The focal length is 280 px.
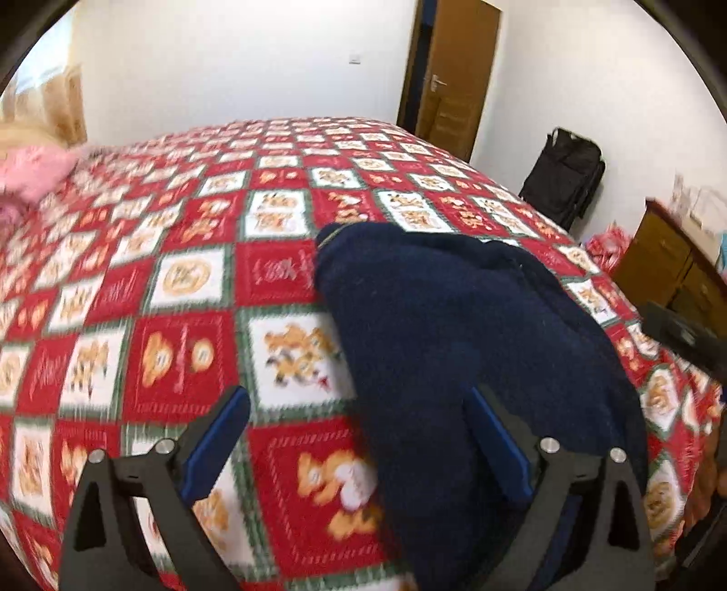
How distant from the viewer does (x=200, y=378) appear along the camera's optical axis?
16.5 centimetres

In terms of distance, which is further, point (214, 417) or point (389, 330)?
point (389, 330)

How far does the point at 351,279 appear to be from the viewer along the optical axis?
0.614ft

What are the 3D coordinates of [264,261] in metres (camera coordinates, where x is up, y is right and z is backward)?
(0.048, -0.088, -0.258)

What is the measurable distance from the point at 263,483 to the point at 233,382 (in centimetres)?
7.0

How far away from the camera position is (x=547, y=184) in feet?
4.84

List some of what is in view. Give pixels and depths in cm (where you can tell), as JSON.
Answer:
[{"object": "red patchwork bedspread", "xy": [181, 282], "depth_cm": 22.4}, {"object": "brown door", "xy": [454, 77]}, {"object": "black bag", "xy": [564, 181], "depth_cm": 133.5}, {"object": "wooden dresser", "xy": [672, 272]}, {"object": "dark navy knit garment", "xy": [454, 345], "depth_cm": 14.4}]

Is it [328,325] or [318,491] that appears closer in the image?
[318,491]

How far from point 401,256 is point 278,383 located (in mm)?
121

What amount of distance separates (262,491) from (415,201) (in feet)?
1.38

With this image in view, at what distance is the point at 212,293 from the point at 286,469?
158 millimetres

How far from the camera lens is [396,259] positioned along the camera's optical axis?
190 mm

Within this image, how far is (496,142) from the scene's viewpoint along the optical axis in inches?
79.18

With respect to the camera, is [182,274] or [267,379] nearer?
[267,379]

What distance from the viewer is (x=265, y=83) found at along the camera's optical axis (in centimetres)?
142.1

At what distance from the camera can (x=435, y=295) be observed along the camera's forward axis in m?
0.17

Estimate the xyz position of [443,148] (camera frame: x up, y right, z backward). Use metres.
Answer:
(1.308, 0.711, -1.894)

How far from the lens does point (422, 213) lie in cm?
37.7
